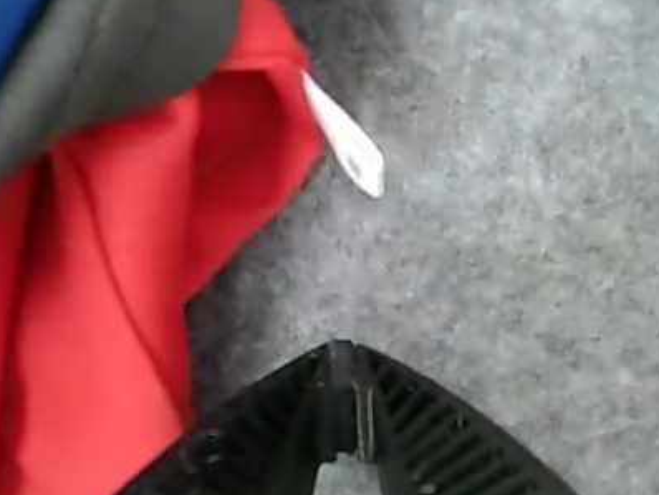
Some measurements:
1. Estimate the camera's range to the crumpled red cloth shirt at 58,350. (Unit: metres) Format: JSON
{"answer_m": 0.108}
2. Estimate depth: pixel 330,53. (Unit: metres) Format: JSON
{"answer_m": 0.131}
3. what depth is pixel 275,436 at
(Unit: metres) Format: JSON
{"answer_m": 0.105}
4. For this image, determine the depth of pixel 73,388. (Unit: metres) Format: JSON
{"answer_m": 0.109}
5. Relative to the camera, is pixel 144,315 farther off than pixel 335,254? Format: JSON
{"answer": false}
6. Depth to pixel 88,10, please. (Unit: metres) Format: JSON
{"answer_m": 0.080}
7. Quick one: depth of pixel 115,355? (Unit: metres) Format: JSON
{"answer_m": 0.104}
